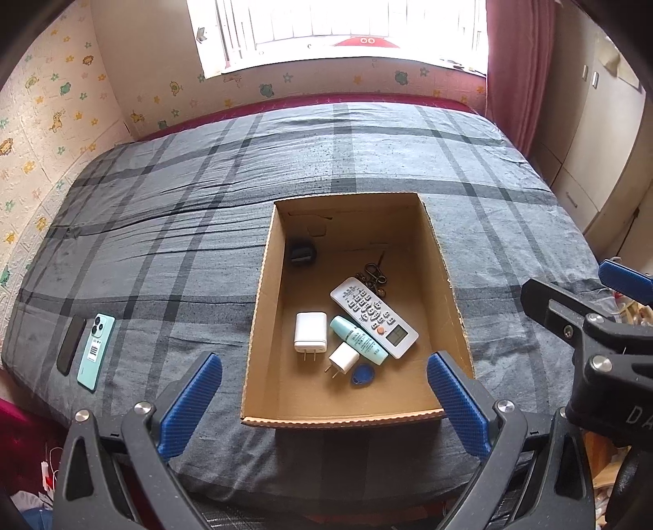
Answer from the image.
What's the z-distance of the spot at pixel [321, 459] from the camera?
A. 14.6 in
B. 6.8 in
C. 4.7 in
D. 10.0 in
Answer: D
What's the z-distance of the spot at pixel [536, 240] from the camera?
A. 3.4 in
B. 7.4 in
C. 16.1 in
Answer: C
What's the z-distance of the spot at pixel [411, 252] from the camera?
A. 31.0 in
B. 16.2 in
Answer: B
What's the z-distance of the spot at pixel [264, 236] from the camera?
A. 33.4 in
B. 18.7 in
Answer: B
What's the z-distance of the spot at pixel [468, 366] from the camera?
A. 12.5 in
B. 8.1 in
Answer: B
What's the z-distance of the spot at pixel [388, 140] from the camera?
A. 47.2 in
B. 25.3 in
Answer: B
